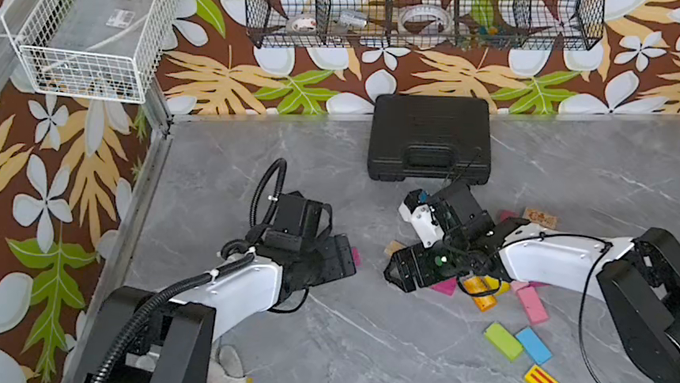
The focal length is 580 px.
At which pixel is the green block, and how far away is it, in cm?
(500, 339), 91.7 cm
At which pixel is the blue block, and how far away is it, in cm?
(540, 352), 90.6 cm
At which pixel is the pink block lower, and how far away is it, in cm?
(536, 312), 94.2 cm
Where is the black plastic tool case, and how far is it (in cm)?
(443, 138), 114.4 cm
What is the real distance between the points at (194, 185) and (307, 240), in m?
0.44
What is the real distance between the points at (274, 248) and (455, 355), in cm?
34.5
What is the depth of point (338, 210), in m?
1.09
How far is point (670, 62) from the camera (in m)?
1.16
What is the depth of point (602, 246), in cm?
60.7
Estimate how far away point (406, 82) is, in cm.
119.8
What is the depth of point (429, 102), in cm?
120.1
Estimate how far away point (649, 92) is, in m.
1.22
